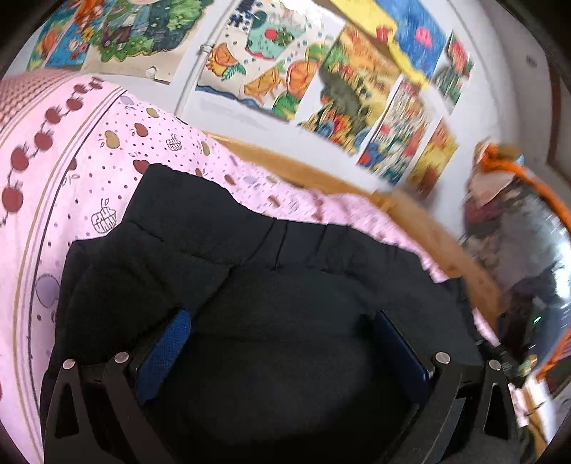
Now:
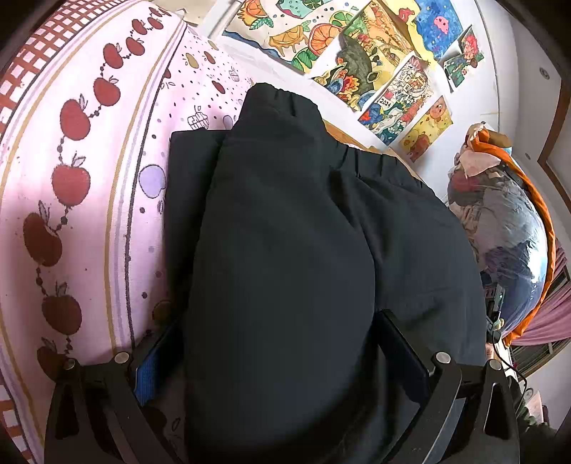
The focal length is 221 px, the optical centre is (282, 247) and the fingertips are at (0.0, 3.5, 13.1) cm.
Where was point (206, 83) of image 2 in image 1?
[124, 165]
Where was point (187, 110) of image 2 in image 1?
[92, 205]
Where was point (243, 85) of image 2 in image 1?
[187, 153]
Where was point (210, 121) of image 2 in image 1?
[119, 216]
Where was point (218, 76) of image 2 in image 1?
[147, 151]
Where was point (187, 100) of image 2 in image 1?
[94, 192]
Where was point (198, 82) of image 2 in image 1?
[113, 166]
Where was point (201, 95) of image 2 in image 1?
[114, 183]
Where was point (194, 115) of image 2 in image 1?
[99, 211]
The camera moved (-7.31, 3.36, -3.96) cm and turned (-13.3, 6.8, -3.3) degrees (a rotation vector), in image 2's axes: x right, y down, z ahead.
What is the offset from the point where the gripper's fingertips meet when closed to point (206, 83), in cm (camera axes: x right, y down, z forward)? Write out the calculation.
In image 1: (124, 165)
Lens distortion: too large to triangulate
Depth by eye: about 13.7 cm
Right of the camera: about -6.3 cm
Down from the camera: about -13.7 cm
Offset = (right, down, depth) - fingertips = (-6.3, -13.7, 13.7) - (0.0, 3.5, 13.1) = (-6.3, -17.2, 0.6) cm
Between the fingers? no
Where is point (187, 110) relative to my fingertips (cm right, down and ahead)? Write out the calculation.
In image 1: (92, 205)
Lens distortion: too large to triangulate
Depth by eye: about 11.1 cm
Right of the camera: about -6.0 cm
Down from the camera: about -8.8 cm
Offset = (right, down, depth) - fingertips = (-6.0, -8.8, 11.1) - (0.0, 3.5, 13.1) = (-6.0, -12.3, -2.0) cm
Between the fingers? no
